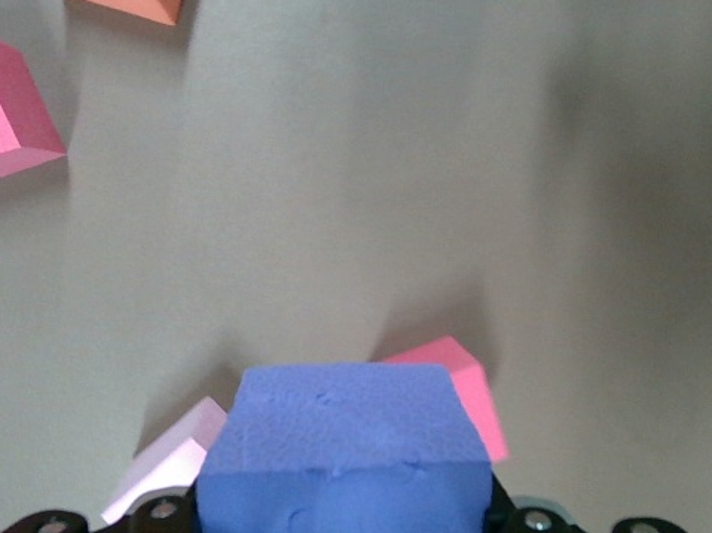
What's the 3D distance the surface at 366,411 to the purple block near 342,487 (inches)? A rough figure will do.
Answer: 1
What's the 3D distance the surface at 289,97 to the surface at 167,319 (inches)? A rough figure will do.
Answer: 6
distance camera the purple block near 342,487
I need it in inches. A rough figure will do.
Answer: 4
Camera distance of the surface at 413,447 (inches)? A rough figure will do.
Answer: 5
